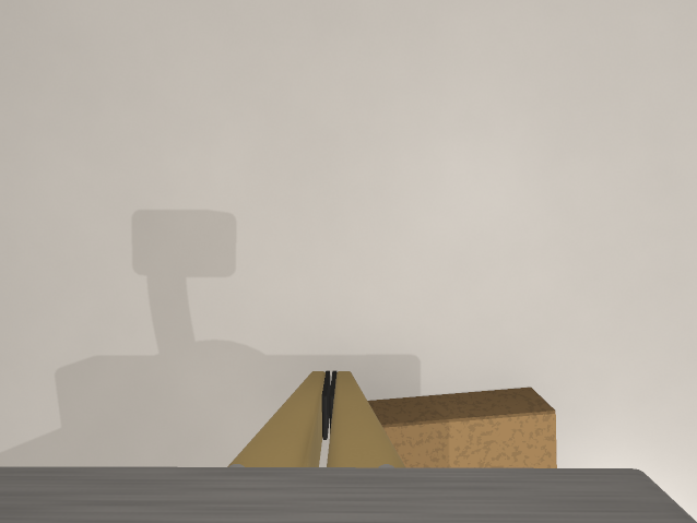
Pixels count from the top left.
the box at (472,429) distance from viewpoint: 14.8cm
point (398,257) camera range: 16.2cm
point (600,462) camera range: 17.4cm
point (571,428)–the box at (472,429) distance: 6.0cm
